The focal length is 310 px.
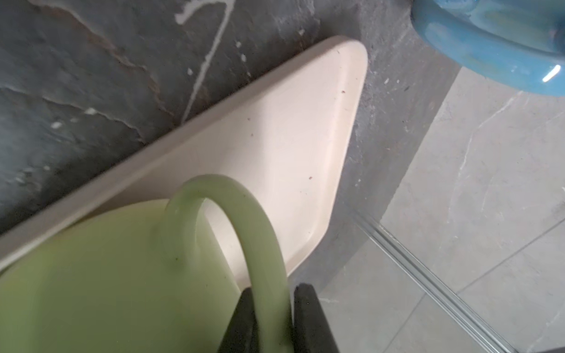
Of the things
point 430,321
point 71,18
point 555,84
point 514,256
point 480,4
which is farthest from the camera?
point 430,321

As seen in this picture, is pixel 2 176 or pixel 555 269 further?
pixel 555 269

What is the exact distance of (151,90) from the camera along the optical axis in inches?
4.15

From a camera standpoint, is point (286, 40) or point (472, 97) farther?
point (472, 97)

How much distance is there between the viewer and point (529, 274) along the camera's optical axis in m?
0.608

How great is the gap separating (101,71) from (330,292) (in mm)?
841

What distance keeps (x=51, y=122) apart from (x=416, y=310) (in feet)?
2.977

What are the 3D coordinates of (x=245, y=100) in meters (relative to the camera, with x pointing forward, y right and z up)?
(0.122, -0.015, 0.029)

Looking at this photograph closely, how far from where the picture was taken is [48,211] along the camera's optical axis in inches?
3.88

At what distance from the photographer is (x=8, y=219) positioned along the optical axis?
10.0 cm

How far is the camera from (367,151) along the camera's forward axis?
0.344 m

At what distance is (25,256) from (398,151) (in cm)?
44.7

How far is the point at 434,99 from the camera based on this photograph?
16.75 inches

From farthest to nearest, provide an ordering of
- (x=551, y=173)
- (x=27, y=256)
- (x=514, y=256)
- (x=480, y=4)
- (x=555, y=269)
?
1. (x=514, y=256)
2. (x=555, y=269)
3. (x=551, y=173)
4. (x=480, y=4)
5. (x=27, y=256)

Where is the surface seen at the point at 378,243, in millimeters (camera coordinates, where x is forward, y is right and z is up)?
(907, 269, -165)

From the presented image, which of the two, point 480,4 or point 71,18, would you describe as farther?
point 480,4

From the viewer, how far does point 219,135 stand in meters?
0.142

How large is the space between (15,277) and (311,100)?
14.6cm

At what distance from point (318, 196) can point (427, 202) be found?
0.487 m

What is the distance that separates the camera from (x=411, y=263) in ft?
2.830

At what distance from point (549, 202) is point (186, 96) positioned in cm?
58.9

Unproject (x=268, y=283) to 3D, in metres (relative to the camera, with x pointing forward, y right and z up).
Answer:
(0.078, -0.003, -0.023)

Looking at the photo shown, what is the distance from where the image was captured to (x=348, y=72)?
0.603 ft
